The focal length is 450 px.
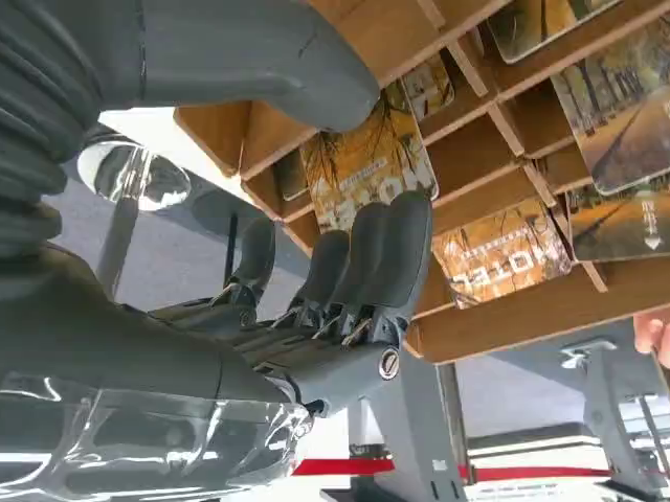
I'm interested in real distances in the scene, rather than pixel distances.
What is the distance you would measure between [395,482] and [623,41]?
1.25m

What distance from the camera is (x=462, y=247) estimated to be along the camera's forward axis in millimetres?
212

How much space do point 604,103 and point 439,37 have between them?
0.06 meters

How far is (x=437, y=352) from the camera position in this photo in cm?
24.5

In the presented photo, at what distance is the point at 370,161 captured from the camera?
18.1 cm

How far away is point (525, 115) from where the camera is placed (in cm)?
17.4

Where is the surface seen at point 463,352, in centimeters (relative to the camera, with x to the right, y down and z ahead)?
(6.9, 5.4, 23.7)

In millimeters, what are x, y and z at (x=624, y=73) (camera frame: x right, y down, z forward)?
(99, -61, 147)

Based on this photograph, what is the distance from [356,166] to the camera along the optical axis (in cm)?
18.4

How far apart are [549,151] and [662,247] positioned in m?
0.06

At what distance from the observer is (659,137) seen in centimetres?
14.0

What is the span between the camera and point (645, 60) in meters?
0.14

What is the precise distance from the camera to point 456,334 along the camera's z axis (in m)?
0.24

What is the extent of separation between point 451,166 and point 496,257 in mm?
49

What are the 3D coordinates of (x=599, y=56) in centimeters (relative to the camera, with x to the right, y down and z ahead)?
(9.3, -6.8, 15.2)

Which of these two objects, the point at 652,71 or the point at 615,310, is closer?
the point at 652,71

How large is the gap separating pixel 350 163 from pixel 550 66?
0.265 feet

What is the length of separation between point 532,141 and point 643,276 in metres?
0.09

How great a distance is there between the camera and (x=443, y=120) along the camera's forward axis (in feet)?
0.55
